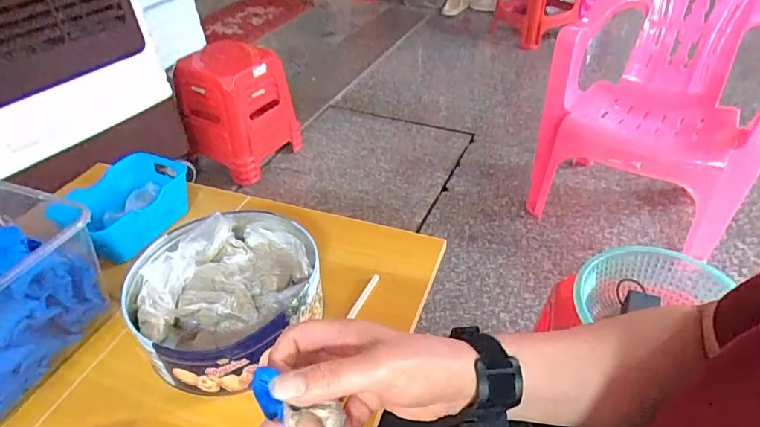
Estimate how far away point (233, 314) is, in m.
0.471
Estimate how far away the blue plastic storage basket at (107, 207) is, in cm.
63.2
